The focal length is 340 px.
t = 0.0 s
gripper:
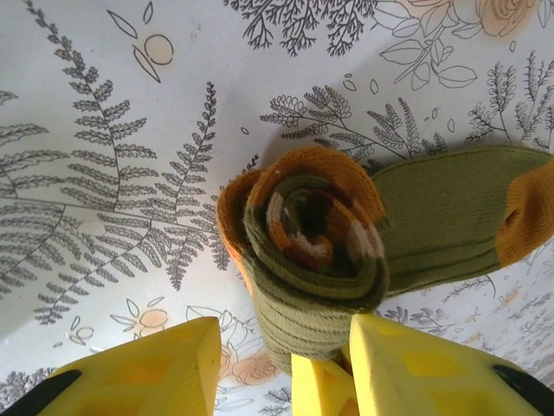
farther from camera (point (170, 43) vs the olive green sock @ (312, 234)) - The olive green sock @ (312, 234)
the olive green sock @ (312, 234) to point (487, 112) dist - 10.4 centimeters
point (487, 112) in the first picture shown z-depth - 14.8 centimeters
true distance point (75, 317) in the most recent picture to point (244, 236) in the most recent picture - 7.3 centimeters
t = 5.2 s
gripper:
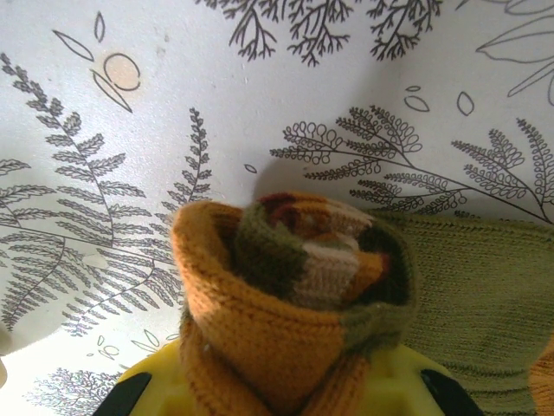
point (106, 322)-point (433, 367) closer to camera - Point (433, 367)
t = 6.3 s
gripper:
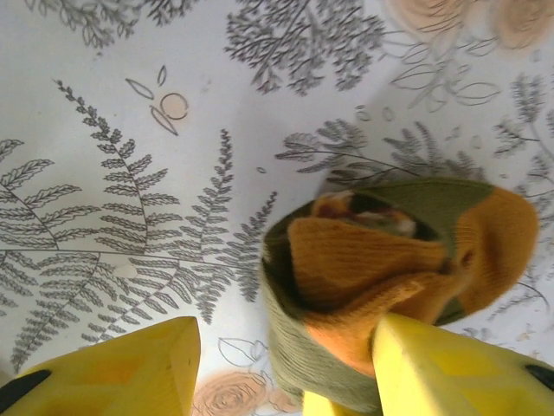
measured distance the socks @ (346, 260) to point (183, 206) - 5.5 centimeters
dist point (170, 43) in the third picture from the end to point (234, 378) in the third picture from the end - 16.2 centimeters
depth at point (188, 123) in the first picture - 10.1 centimeters
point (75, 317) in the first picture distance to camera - 12.1 centimeters
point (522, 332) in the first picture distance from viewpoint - 32.9 centimeters
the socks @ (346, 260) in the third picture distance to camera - 9.4 centimeters
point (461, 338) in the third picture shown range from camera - 7.4 centimeters
